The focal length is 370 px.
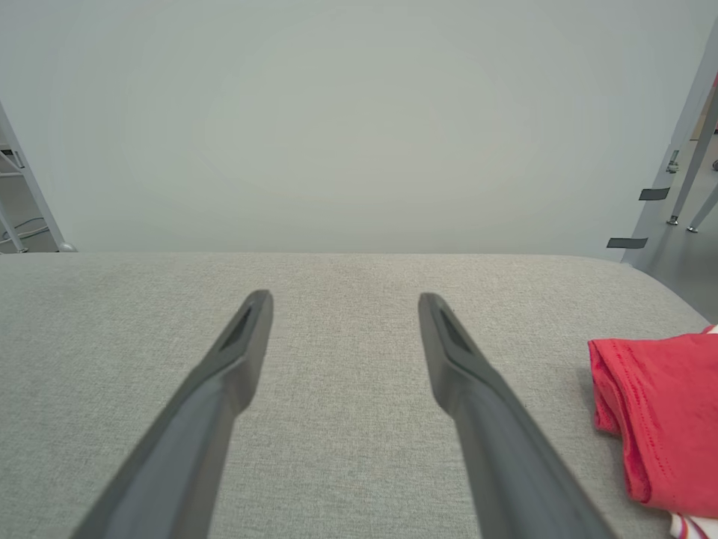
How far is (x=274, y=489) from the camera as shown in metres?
0.231

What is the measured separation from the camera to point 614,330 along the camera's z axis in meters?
0.370

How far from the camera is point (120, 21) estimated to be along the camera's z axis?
21.41 inches

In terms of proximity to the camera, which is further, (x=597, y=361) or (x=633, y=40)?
(x=633, y=40)

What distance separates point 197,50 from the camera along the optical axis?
1.846ft

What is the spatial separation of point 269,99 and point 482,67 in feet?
1.099

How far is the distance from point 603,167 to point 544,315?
38.7 cm

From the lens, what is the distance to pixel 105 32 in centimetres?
55.3

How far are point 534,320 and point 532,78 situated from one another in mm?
391

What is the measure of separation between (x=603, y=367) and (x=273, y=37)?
1.948 feet

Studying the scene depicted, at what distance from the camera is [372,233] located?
72.1 centimetres

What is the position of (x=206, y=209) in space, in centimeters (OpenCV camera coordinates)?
(-30.9, -12.0, 72.1)

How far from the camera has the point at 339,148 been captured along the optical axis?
636 mm

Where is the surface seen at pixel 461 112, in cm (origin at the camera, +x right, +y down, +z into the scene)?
(16.3, -24.8, 59.1)

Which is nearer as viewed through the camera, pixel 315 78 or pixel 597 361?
pixel 597 361

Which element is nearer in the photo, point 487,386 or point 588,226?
point 487,386

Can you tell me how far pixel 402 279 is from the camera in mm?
440

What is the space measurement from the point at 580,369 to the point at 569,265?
0.207 metres

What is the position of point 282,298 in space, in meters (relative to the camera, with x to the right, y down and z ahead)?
(-0.084, 0.032, 0.398)

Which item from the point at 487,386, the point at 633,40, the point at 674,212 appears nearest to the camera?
the point at 487,386

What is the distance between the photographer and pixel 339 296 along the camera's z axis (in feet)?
1.330

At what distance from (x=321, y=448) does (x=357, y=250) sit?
0.518 metres

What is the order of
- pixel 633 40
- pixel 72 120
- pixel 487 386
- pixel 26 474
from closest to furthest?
pixel 487 386
pixel 26 474
pixel 633 40
pixel 72 120
